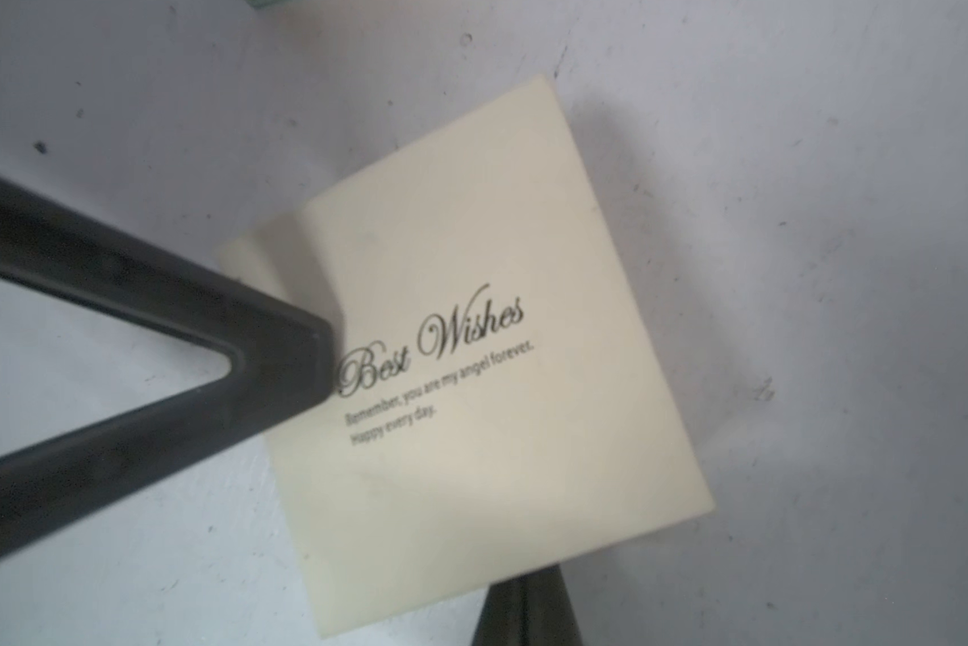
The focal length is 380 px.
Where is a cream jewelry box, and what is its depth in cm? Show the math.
Location: (489, 350)
Edges: (363, 169), (519, 574)
Apparent size = sqrt((519 - 363)^2 + (574 - 169)^2) = 434 px
Actual size ≈ 8.4 cm
Depth = focal length * actual size / apparent size = 380 * 8.4 / 434 = 7.4 cm
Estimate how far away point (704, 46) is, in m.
0.10
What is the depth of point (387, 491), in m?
0.08
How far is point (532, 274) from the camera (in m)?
0.07
